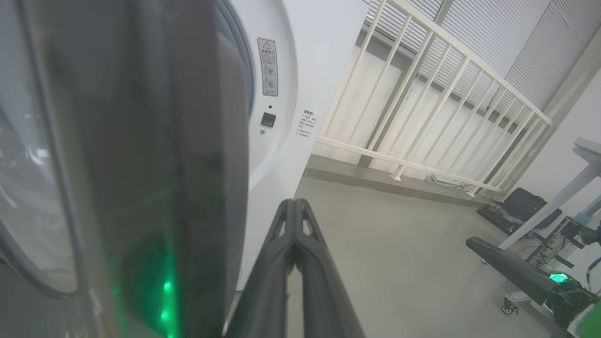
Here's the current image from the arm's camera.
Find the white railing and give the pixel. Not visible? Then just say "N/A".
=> (422, 93)
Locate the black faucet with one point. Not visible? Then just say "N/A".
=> N/A
